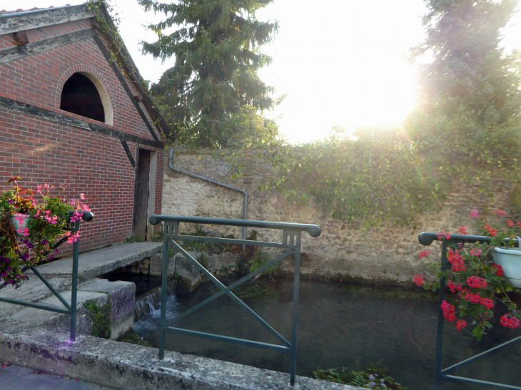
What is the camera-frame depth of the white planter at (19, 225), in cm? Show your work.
Edges: (20, 213), (20, 237)
True size across the line of sight ~ 17.0 cm
Apparent size = 237 - 213 = 24 px
Focal length ~ 280 px
Distance from the camera = focal length * true size / apparent size = 280 * 17.0 / 24 = 198.3 cm
